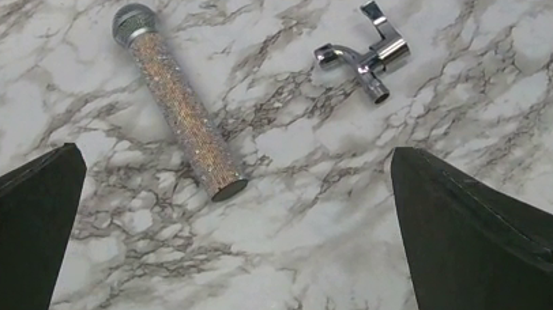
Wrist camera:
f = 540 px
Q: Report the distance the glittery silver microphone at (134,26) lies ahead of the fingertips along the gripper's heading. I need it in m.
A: That'd be 0.326 metres.
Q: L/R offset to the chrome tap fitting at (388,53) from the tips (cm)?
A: Close to 12.5 centimetres right.
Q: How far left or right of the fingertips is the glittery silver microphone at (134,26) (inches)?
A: 5.0 inches left or so.
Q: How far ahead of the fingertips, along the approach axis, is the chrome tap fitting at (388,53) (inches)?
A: 10.8 inches forward.
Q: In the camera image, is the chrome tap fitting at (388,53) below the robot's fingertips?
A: No.
